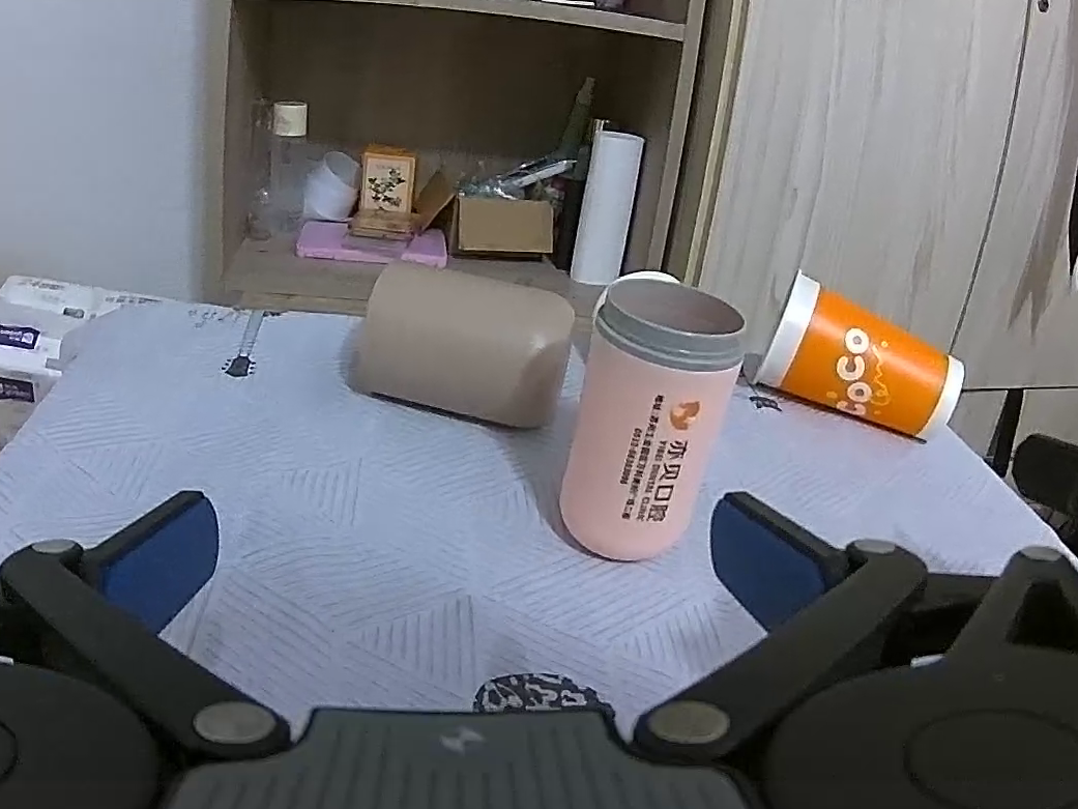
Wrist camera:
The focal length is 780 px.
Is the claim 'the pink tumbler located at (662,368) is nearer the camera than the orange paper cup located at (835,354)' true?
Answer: yes
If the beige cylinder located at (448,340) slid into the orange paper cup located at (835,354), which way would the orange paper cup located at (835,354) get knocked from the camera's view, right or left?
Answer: right
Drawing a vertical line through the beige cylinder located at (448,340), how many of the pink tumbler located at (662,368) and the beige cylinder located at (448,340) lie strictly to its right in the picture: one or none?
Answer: one
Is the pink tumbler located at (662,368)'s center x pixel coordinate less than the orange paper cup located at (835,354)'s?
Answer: yes
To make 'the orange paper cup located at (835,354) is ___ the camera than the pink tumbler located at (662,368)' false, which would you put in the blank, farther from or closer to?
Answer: closer to
